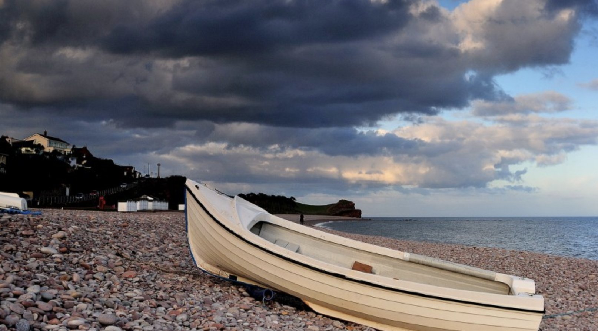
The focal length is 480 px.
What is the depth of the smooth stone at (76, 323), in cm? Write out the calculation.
Endpoints: (66, 323), (85, 323)
Physical size ≈ 26.0 cm
Size in pixels = 85 - 66 = 19 px
Distance = focal length × physical size / size in pixels = 480 × 26.0 / 19 = 656.8 cm
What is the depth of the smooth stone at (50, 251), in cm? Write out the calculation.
Endpoints: (40, 250), (57, 251)
Physical size ≈ 37.0 cm
Size in pixels = √((57 - 40)² + (251 - 250)²) = 17 px
Distance = focal length × physical size / size in pixels = 480 × 37.0 / 17 = 1044.7 cm
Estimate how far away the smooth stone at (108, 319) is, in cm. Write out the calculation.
Endpoints: (97, 319), (117, 319)
Physical size ≈ 30.4 cm
Size in pixels = 117 - 97 = 20 px
Distance = focal length × physical size / size in pixels = 480 × 30.4 / 20 = 729.6 cm
